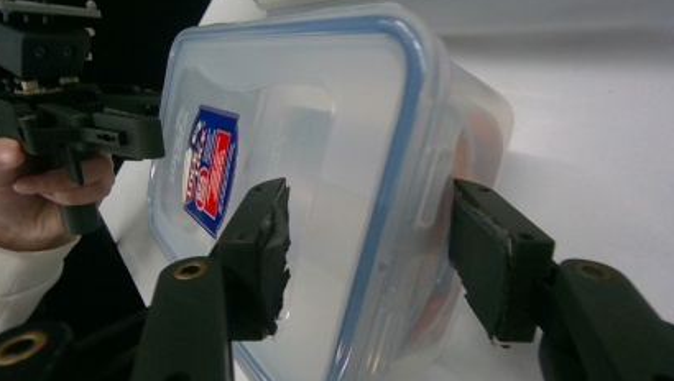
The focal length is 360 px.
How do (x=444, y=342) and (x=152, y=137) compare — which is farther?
(x=152, y=137)

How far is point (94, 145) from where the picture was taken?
0.209 meters

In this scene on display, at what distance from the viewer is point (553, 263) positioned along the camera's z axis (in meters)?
0.070

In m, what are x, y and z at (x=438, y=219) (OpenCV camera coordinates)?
(0.027, 0.008, 0.094)

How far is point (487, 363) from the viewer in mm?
138

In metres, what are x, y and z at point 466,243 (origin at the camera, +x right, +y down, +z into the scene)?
(0.031, 0.013, 0.086)

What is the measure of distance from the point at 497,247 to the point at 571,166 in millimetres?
94

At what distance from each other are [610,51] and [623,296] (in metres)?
0.130

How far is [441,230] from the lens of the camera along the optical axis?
0.096m

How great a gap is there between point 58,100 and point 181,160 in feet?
0.330

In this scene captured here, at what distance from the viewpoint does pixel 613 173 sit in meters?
0.130

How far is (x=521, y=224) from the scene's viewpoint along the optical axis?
0.242 ft

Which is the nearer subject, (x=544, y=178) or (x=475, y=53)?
(x=544, y=178)

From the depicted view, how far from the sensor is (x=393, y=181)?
80mm

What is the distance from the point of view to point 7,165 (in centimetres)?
21.6

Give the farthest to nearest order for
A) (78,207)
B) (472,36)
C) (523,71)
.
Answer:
(78,207) > (472,36) > (523,71)

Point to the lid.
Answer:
(319, 114)

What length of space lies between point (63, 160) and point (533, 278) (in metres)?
0.271
